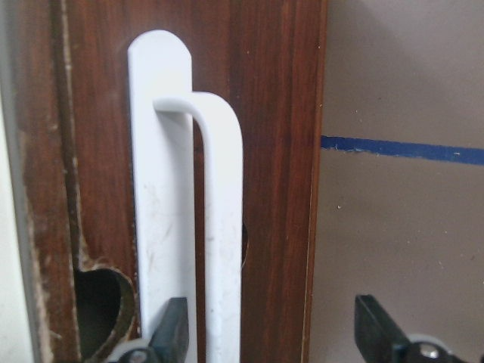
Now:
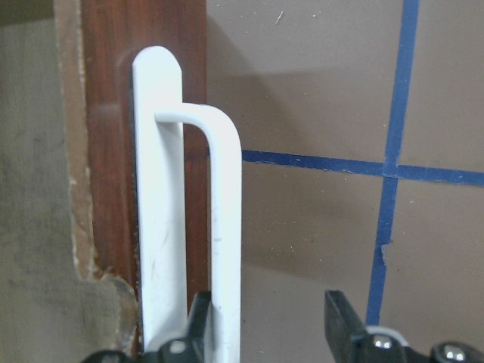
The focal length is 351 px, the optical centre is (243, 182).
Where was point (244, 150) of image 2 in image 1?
[378, 141]
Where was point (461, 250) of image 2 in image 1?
out of view
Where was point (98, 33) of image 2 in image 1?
moved
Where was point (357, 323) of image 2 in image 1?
on the gripper
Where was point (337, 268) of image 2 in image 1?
out of view
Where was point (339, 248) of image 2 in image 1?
out of view
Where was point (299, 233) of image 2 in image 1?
[454, 246]
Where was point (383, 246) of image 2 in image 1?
out of view
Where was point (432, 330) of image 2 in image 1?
out of view
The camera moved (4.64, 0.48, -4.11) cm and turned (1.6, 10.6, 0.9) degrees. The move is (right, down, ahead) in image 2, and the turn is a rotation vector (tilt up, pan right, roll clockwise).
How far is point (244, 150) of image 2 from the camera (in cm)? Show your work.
Same point in image 1: (378, 141)
Lens distortion: small
With the camera's turn undone = (378, 141) rotated by (-1.6, -10.6, -0.9) degrees = (307, 151)
Parallax in x = 307 - 244 = 63 px
Pixels from centre = 307 - 243 = 64 px
Depth = (focal length * move right - pixels from centre * move ahead) / parallax = (351 * 4.64 - 64 * (-4.11)) / 63 = (1628.64 - (-263.04)) / 63 = 1891.68 / 63 = 30.0 cm
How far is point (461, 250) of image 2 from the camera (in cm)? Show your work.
Same point in image 1: out of view, so can't triangulate
Estimated depth: about 23.4 cm
